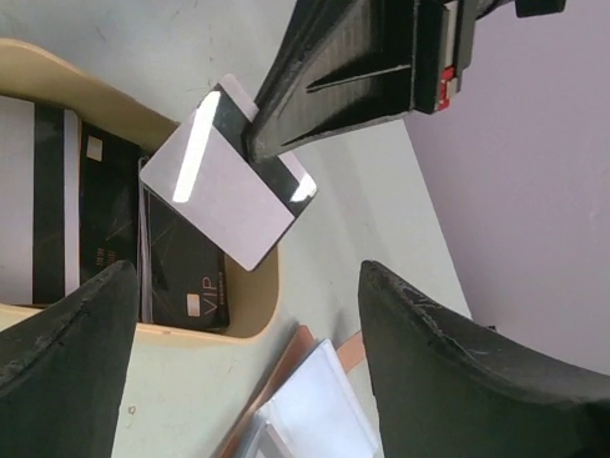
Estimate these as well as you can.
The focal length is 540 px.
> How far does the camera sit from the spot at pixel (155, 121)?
About 24.6 centimeters
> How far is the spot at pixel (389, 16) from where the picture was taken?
About 22.9 centimeters
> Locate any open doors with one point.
No open doors in view, so I can't say.
